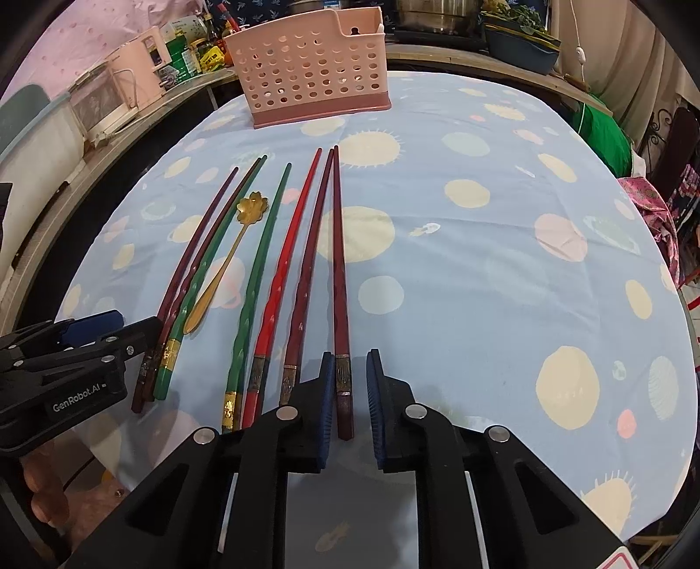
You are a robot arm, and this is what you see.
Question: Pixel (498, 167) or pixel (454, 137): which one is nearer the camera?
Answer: pixel (498, 167)

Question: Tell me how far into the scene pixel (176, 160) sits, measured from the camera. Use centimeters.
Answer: 30.1

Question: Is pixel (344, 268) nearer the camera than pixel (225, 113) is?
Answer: yes

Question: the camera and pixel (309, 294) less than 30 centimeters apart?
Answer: yes

